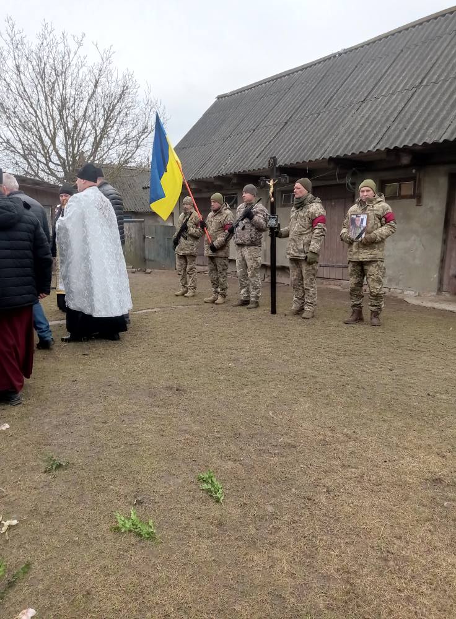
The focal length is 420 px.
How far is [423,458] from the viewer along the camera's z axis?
2424mm

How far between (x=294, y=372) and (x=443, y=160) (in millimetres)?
5319

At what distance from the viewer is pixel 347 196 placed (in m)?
8.83

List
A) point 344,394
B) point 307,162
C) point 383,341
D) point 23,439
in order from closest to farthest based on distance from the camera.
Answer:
point 23,439, point 344,394, point 383,341, point 307,162

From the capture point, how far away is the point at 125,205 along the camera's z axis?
84.2 ft

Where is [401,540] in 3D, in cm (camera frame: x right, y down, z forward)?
(75, 100, 182)

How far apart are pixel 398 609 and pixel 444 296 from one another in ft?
22.0

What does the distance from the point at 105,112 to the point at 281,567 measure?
1964 centimetres

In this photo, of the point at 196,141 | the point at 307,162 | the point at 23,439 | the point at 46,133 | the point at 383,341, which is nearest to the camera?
the point at 23,439

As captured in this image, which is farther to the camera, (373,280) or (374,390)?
(373,280)

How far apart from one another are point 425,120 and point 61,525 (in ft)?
25.1

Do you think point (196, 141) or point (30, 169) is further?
point (30, 169)

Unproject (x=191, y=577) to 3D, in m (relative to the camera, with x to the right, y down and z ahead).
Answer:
(-0.14, 1.05, 1.64)

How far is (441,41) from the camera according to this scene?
826 cm

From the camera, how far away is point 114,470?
232cm

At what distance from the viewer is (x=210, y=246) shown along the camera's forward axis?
6.96m

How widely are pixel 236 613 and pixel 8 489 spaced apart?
4.42 ft

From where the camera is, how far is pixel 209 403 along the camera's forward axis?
3.19 meters

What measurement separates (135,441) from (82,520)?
704mm

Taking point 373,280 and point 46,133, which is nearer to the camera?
point 373,280

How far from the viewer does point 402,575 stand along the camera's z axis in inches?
64.4

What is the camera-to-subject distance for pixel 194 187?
40.2 ft

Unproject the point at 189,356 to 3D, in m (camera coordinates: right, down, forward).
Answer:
(-0.40, 0.49, 4.34)
